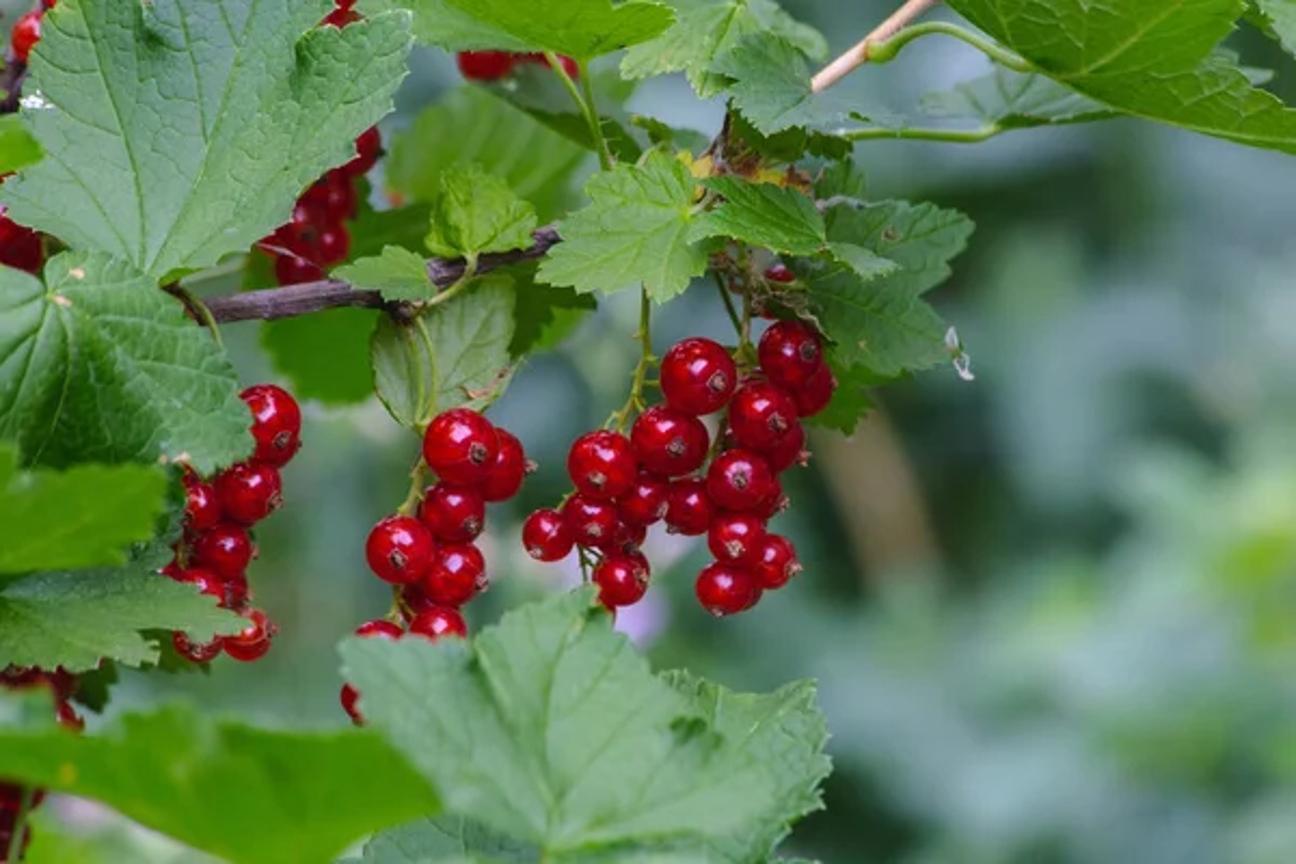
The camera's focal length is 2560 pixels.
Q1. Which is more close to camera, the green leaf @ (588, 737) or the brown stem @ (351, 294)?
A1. green leaf

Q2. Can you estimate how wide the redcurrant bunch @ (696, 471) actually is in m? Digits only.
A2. 0.033

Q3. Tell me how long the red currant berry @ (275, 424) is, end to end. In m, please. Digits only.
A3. 0.011

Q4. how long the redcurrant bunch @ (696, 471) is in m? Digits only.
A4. 0.047

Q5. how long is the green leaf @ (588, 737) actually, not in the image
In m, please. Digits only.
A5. 0.058

